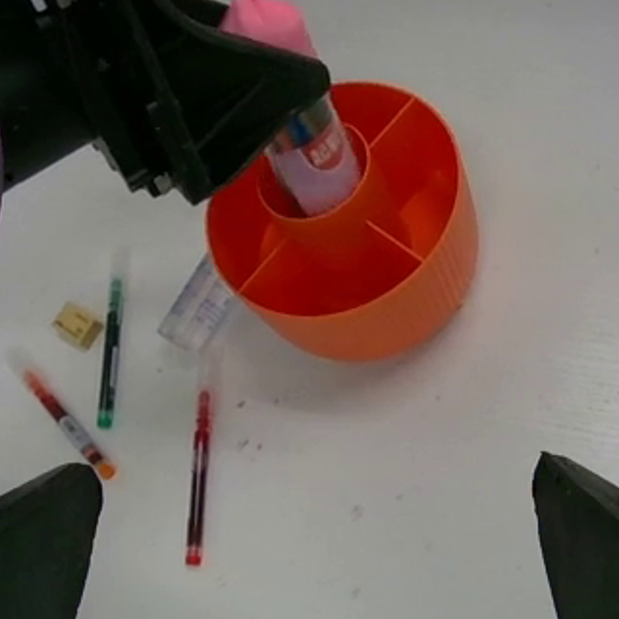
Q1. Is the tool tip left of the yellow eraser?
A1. no

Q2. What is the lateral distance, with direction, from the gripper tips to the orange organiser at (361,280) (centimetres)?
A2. right by 1.8

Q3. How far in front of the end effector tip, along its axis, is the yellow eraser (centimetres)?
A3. 30.0

